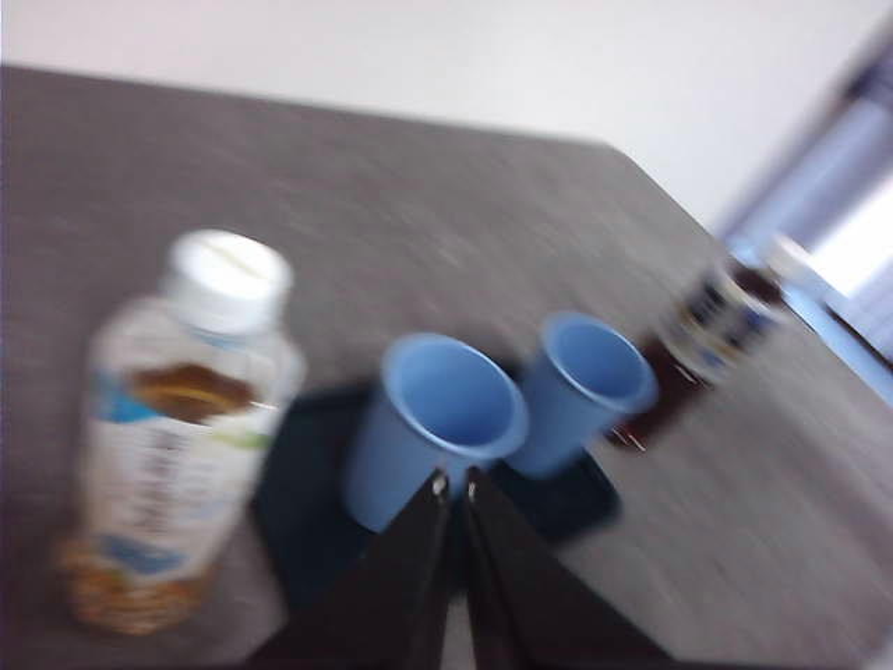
Gripper needs to face the tray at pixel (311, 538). What's the shift across and up/down? (Unit: inches) left: 3.4 / down: 6.8
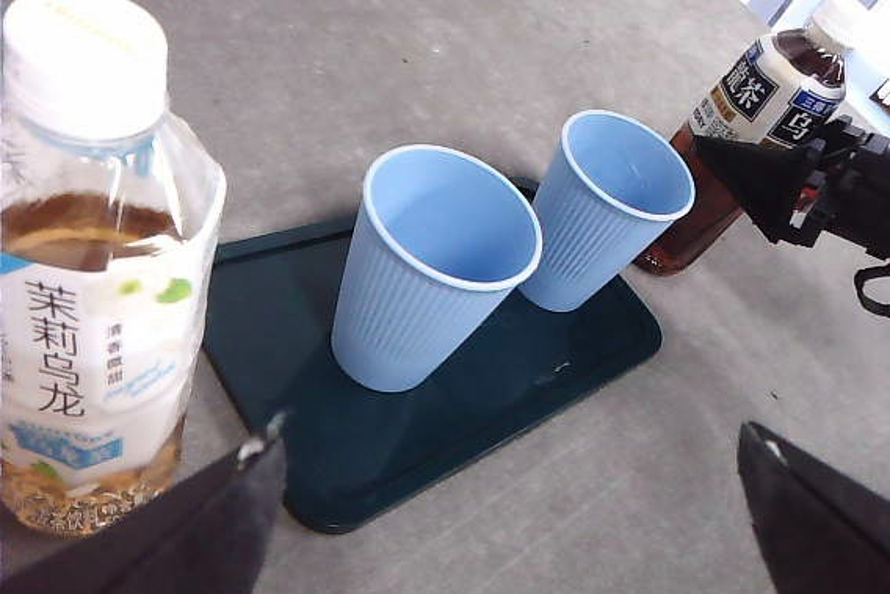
Gripper needs to face the cap at pixel (85, 52). What's the shift across and up/down? (Unit: inches) left: 3.4 / up: 2.5
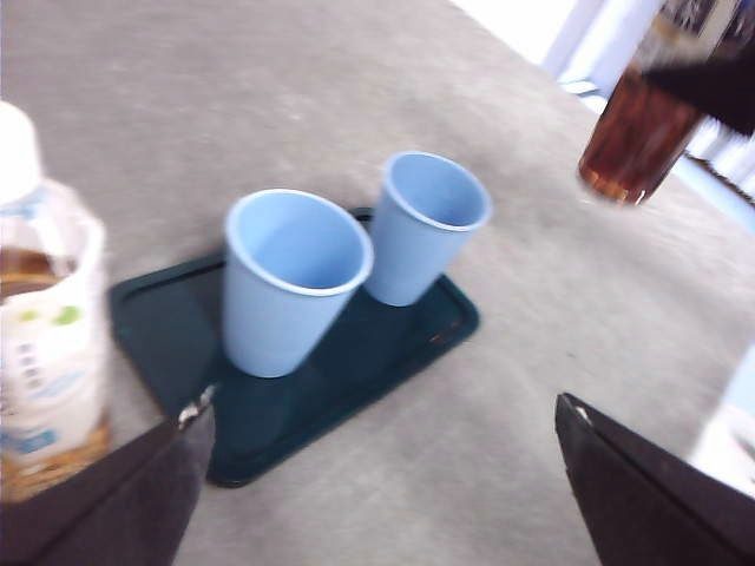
Gripper needs to face the cap at pixel (19, 152). What's the shift across and up/down? (Unit: inches) left: 4.2 / up: 2.1
